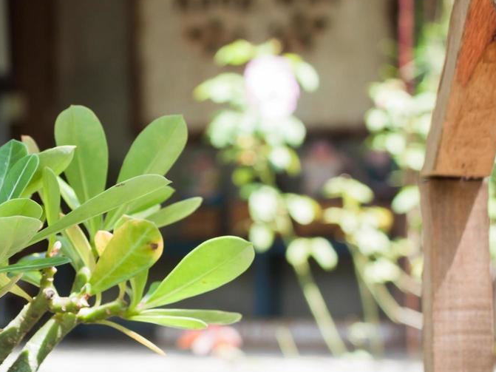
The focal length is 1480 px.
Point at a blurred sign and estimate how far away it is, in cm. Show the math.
Location: (258, 17)
Endpoints: (138, 39), (392, 35)
Size in the image = √((392 − 138)² + (39 − 35)²) = 254 px
True size ≈ 63.6 cm
Depth = focal length × true size ÷ size in the image = 1480 × 63.6 ÷ 254 = 370.6 cm
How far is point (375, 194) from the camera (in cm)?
328.5
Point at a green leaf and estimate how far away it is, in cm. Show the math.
Location: (106, 202)
Endpoints: (32, 240), (161, 176)
Size in the image = √((161 − 32)² + (240 − 176)²) = 144 px
True size ≈ 8.9 cm
Depth = focal length × true size ÷ size in the image = 1480 × 8.9 ÷ 144 = 91.5 cm
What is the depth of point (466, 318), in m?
1.049
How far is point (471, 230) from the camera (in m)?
1.057
